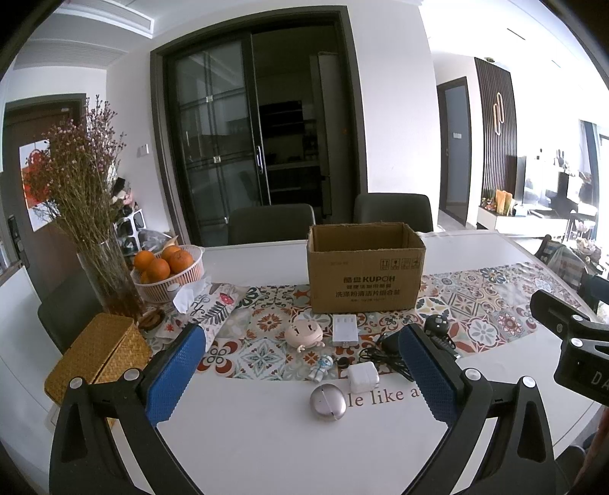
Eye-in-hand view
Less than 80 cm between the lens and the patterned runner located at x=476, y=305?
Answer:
Yes
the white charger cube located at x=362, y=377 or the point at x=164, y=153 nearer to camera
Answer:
The white charger cube located at x=362, y=377
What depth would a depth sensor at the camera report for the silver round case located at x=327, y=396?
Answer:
Approximately 29.7 cm
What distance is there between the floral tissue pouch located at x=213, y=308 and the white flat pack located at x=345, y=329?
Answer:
Approximately 27.6 cm
